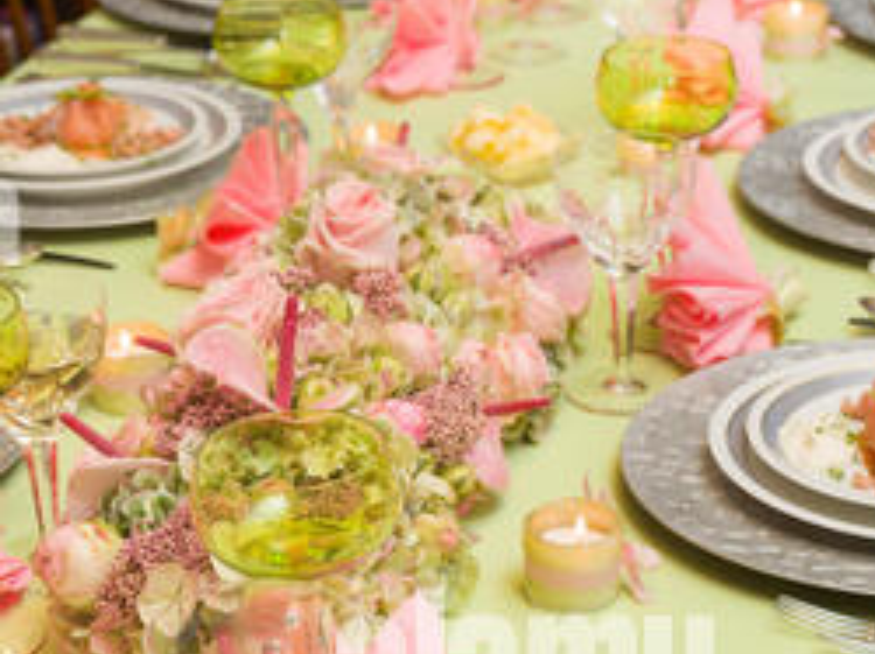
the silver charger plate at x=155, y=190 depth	1.98 meters.
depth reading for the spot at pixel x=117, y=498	1.43 meters.
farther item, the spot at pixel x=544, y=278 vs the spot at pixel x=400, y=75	The spot at pixel x=400, y=75.
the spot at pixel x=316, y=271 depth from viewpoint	1.56 meters.
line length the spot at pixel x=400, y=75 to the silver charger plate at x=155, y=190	0.33 meters.
